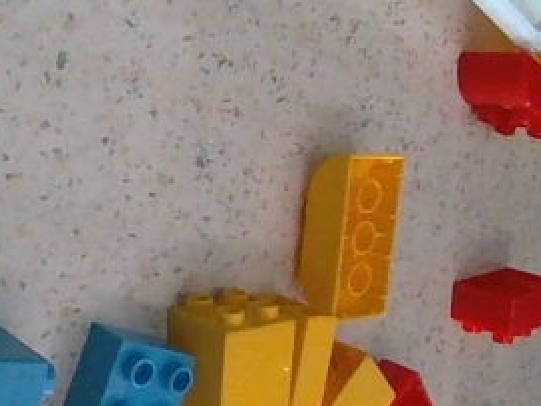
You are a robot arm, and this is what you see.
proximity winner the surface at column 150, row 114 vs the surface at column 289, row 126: surface at column 150, row 114
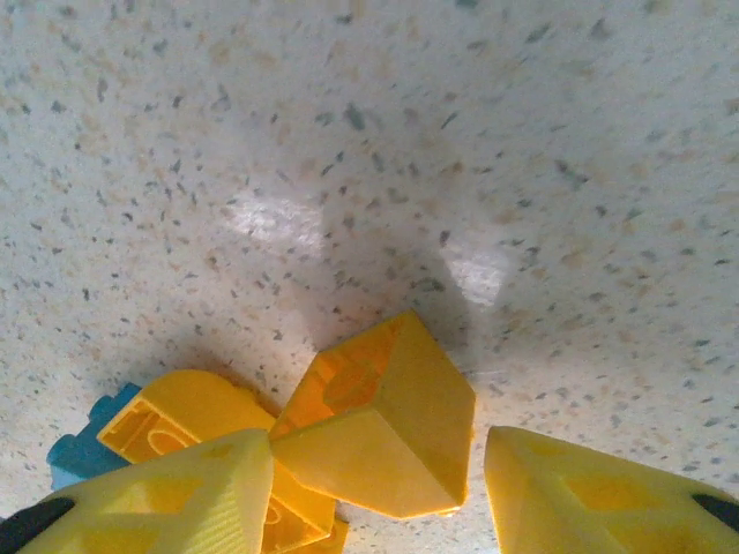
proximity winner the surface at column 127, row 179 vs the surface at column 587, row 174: surface at column 587, row 174
